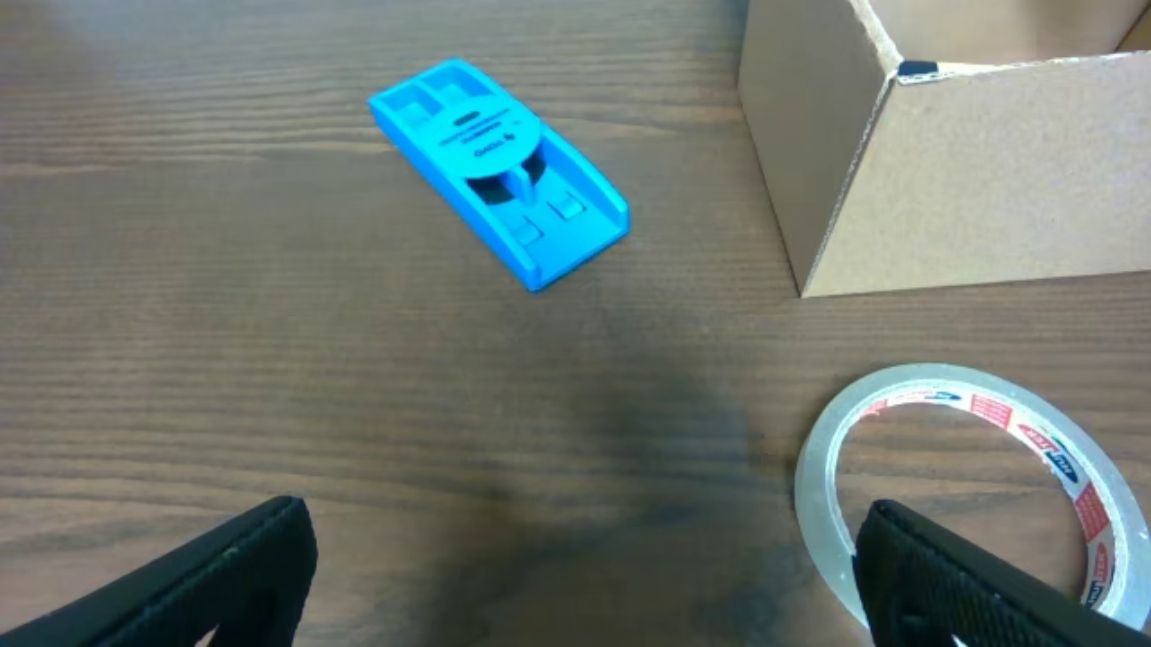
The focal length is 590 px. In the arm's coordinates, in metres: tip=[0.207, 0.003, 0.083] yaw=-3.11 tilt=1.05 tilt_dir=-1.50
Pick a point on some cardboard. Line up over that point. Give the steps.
Cardboard: at (957, 177)
Going straight down, the gripper lands at: (598, 613)
Error right in the picture ≈ 0.114 m
Error up in the picture ≈ 0.110 m
Picture right, in the arm's axes = (cos(yaw), sin(yaw)) = (cos(-3.11), sin(-3.11)) = (-1.000, -0.032)
Picture up, in the arm's axes = (-sin(yaw), cos(yaw)) = (0.032, -1.000)
Move = error right * picture right + error up * picture up = 0.114 * (-1.000, -0.032) + 0.110 * (0.032, -1.000) = (-0.110, -0.114) m
Target = tip + move = (0.207, 0.003) + (-0.110, -0.114) = (0.097, -0.111) m
Distance to move = sqrt((-0.110)^2 + (-0.114)^2) = 0.158 m
Lined up before the move (within 0.02 m)? 0.158 >= 0.02, so no
